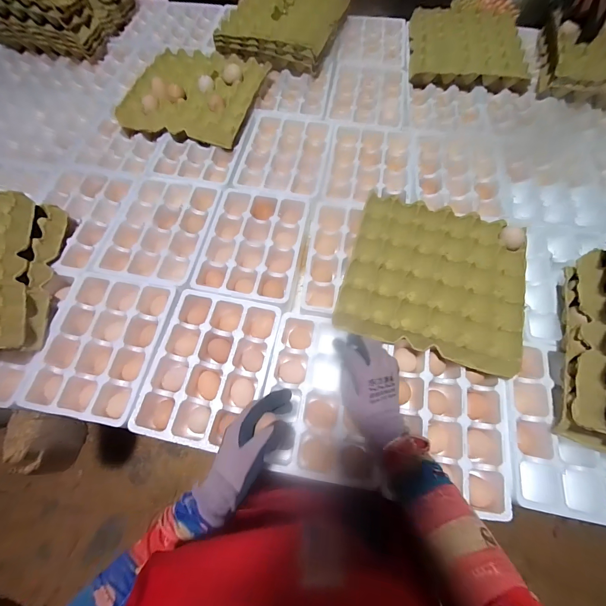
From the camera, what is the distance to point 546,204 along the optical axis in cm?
63.2

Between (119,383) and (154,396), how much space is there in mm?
57

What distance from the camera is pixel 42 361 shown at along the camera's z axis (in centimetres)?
50.7

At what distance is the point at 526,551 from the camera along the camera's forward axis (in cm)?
110.3

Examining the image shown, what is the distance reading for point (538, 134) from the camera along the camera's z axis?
0.716 m

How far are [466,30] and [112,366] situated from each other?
44.63 inches

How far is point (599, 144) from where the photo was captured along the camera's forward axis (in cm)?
69.6

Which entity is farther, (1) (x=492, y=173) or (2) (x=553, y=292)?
(1) (x=492, y=173)

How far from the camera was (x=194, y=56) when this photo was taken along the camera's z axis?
0.797 metres

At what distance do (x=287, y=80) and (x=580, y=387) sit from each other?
91.1 centimetres

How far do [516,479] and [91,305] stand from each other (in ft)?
2.408

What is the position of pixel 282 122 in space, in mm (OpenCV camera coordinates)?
(-49, -428, 740)

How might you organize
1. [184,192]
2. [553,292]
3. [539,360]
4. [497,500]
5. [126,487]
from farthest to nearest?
[126,487] > [184,192] > [553,292] > [539,360] > [497,500]

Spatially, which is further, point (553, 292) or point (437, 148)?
point (437, 148)

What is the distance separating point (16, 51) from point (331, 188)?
1.062 m

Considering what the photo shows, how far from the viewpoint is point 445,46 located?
0.792 metres

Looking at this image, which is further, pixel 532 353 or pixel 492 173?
pixel 492 173

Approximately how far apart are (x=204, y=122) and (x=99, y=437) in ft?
3.875

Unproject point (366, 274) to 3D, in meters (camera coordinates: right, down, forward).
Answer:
(0.107, -0.048, 0.526)

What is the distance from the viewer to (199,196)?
66.4 cm

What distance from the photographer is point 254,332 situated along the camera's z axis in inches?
21.88

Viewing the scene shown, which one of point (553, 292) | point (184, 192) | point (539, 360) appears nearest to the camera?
point (539, 360)

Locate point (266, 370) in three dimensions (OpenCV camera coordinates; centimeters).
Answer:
(-5.9, 10.9, 49.7)
